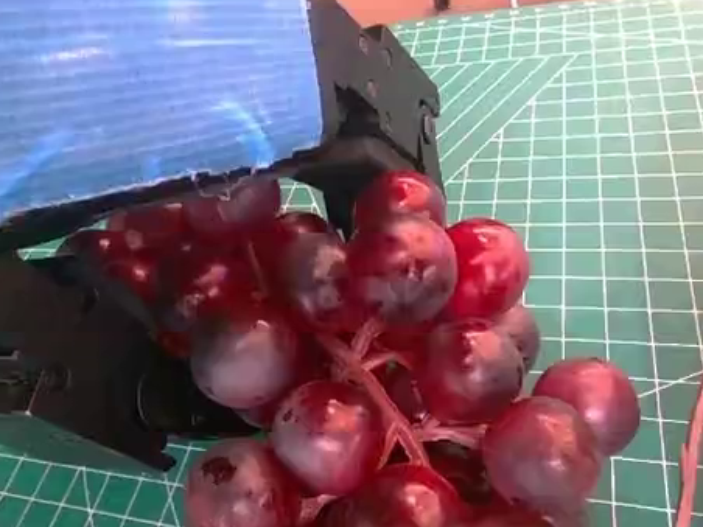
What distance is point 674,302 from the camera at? Point 674,302 sits about 0.151m away.
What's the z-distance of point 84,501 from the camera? Maybe 0.145m.
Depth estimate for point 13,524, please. 0.144m.
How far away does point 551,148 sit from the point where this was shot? About 0.202m.
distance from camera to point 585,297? It's roughly 0.158m from the lens.
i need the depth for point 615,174 Maybe 0.187m.
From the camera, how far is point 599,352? I'd say 0.146m.
